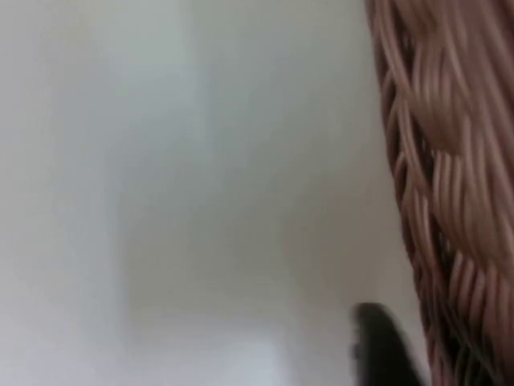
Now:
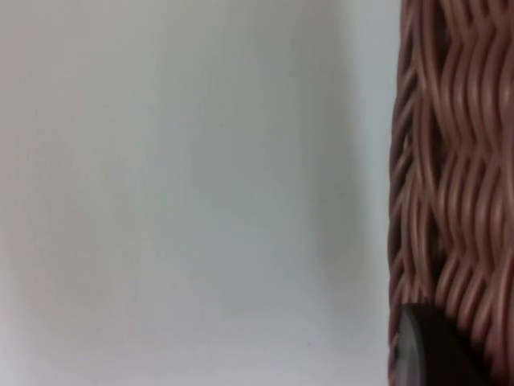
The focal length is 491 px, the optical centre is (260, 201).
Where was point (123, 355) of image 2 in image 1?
out of view
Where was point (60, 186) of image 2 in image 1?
[228, 183]
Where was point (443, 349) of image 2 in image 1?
on the gripper
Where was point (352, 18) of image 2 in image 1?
out of view
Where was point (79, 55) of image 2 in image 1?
out of view
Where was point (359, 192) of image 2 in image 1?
out of view
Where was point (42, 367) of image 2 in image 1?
out of view
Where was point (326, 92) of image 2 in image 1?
out of view
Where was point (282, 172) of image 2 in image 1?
out of view
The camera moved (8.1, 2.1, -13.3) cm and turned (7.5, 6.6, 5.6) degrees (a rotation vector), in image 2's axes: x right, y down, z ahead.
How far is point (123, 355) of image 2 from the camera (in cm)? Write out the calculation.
In image 1: out of view, so can't triangulate
Estimated depth ≈ 26.8 cm
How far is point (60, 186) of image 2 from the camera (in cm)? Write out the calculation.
In image 1: (228, 183)
Lens distortion: small
Corrected for the turn = (228, 183) rotated by (-7.5, -6.6, -5.6) degrees = (172, 254)
Disparity in x = 172 - 60 = 112 px
Pixels from centre = 172 - 260 = -88 px
Depth = (focal length × move right - pixels from centre × move ahead) / disparity = (491 × 8.1 - (-88) × (-13.3)) / 112 = (3977.1 - 1170.4) / 112 = 2806.7 / 112 = 25.1 cm
